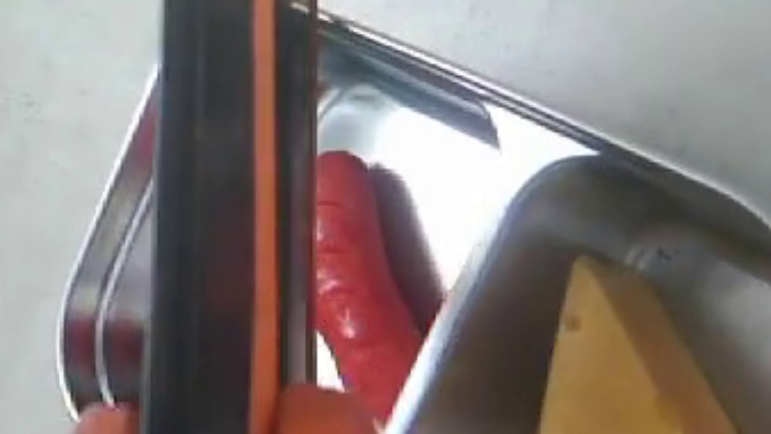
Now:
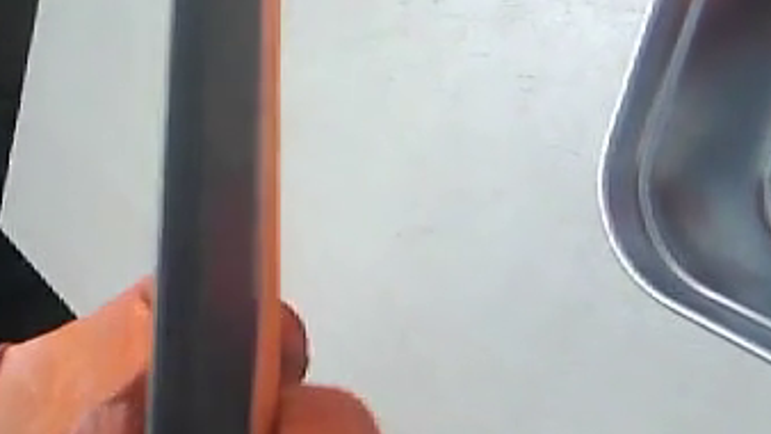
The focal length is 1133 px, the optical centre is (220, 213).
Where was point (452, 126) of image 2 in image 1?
[22, 225]
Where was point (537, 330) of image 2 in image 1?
[51, 426]
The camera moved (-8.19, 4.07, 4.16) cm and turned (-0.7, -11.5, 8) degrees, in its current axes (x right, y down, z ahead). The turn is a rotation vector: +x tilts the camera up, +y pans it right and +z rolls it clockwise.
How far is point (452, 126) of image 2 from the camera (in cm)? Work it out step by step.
Match in image 1: (22, 225)
Lens distortion: small
With the camera's turn undone = (22, 225) rotated by (0.7, 11.5, -8) degrees = (253, 222)
Parallax in x = 253 - 452 = -199 px
Pixels from centre = 253 - 220 = 33 px
Depth = (focal length × move right - pixels from centre × move ahead) / parallax = (1133 × (-8.19) - 33 × 4.16) / (-199) = (-9279.27 - 137.28) / (-199) = -9416.55 / (-199) = 47.3 cm
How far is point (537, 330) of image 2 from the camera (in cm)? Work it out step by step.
Match in image 1: (51, 426)
Lens distortion: small
With the camera's turn undone = (51, 426) rotated by (0.7, 11.5, -8) degrees = (309, 416)
Parallax in x = 309 - 537 = -228 px
Pixels from centre = 309 - 220 = 89 px
Depth = (focal length × move right - pixels from centre × move ahead) / parallax = (1133 × (-8.19) - 89 × 4.16) / (-228) = (-9279.27 - 370.24) / (-228) = -9649.51 / (-228) = 42.3 cm
